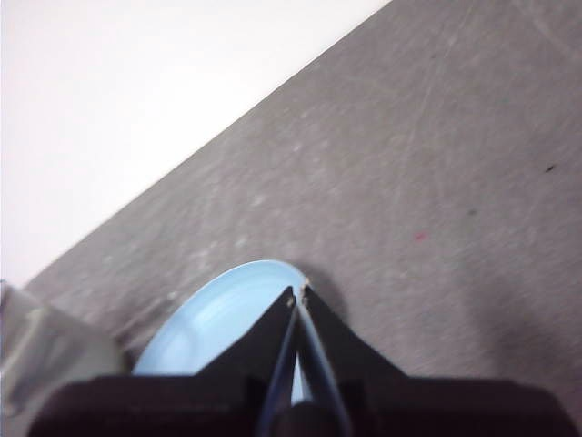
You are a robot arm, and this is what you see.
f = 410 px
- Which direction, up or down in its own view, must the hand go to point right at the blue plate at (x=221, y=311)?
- down
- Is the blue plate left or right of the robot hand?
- left
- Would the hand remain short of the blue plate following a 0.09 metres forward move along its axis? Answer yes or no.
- yes
